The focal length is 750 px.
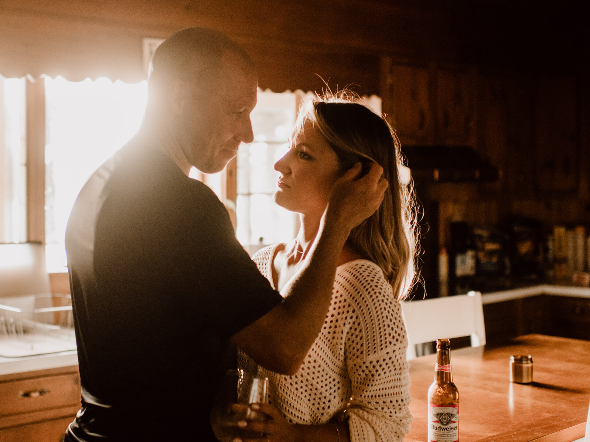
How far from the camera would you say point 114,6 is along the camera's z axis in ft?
10.8

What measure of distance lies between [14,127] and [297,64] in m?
1.43

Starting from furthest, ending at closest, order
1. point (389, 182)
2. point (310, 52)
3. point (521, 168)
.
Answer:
point (521, 168) → point (310, 52) → point (389, 182)

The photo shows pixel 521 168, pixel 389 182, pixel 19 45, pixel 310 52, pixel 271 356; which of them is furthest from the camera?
pixel 521 168

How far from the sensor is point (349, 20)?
412 centimetres

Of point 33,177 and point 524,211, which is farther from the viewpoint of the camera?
point 524,211

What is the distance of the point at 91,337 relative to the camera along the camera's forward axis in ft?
3.79

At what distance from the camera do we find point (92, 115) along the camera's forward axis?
139 inches

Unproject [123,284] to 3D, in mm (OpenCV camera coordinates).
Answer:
(-254, 95, 1102)

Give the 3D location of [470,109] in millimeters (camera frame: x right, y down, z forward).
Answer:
(1085, -694, 4689)

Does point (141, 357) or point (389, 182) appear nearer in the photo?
point (141, 357)

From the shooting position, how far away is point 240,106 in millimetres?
1262

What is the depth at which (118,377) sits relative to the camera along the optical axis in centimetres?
112

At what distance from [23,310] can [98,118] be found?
1.12 meters

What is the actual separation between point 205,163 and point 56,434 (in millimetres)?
1864

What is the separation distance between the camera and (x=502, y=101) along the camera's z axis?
4928 mm

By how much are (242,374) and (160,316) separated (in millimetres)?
209

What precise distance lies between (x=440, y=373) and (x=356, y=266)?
32 cm

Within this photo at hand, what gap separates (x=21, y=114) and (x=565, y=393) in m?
2.51

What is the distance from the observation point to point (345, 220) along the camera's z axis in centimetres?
123

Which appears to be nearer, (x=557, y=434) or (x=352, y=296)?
(x=352, y=296)

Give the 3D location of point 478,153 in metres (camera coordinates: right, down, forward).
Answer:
(1.15, -0.43, 4.76)

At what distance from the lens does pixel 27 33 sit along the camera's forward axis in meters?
3.03
